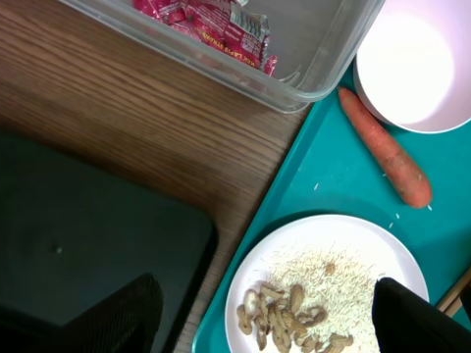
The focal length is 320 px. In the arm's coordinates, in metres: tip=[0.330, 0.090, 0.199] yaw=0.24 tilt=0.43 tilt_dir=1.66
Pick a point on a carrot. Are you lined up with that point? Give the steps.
Carrot: at (406, 176)
Where the gripper would land: (252, 207)
Error right in the picture ≈ 0.134 m
Error up in the picture ≈ 0.031 m
Picture right, in the arm's axes = (cos(yaw), sin(yaw)) = (cos(0.24), sin(0.24)) = (0.971, 0.238)
Picture up, in the arm's axes = (-sin(yaw), cos(yaw)) = (-0.238, 0.971)
Move = error right × picture right + error up × picture up = 0.134 × (0.971, 0.238) + 0.031 × (-0.238, 0.971) = (0.123, 0.062) m
Target = tip + move = (0.330, 0.090) + (0.123, 0.062) = (0.453, 0.152) m
Length of the move = √(0.123² + 0.062²) = 0.138 m
Lined up (within 0.02 m)? 0.138 ≥ 0.02, so no
